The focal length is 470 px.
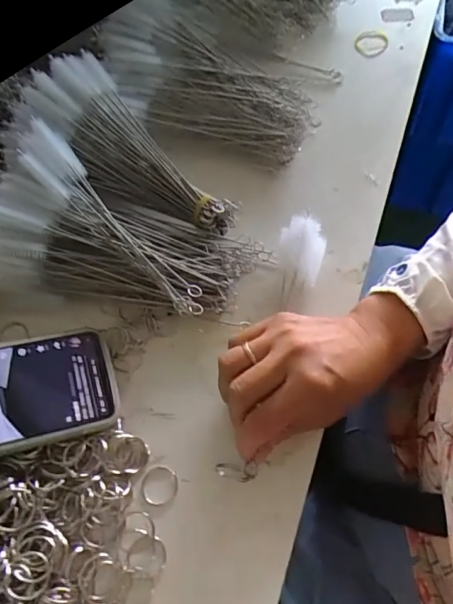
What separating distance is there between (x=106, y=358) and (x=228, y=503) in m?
0.134

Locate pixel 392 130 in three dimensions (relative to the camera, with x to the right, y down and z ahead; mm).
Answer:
(162, -167, 462)

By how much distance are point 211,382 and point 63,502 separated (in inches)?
4.96

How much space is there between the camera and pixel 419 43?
0.509 meters

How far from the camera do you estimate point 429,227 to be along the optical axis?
1113 mm

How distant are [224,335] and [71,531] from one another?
168mm

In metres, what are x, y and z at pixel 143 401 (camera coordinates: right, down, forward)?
(-0.061, 0.073, 0.348)

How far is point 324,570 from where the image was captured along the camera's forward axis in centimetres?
34.7

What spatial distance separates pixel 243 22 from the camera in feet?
1.596

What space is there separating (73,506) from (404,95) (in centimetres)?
47.3

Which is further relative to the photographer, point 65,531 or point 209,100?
point 209,100

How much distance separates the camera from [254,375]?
11.47 inches

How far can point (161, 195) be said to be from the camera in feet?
1.327

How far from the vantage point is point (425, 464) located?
295 millimetres

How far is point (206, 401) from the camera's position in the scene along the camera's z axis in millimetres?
344

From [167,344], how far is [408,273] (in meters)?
0.187

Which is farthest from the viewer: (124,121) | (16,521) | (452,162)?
(452,162)

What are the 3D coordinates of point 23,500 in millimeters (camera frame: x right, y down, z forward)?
(-129, 126, 301)

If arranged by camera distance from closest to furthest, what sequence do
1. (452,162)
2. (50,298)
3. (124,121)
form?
(50,298)
(124,121)
(452,162)

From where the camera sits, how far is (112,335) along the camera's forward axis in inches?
14.35

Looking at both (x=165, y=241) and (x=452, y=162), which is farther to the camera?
(x=452, y=162)

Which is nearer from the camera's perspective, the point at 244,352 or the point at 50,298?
the point at 244,352

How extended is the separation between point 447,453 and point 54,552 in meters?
0.236
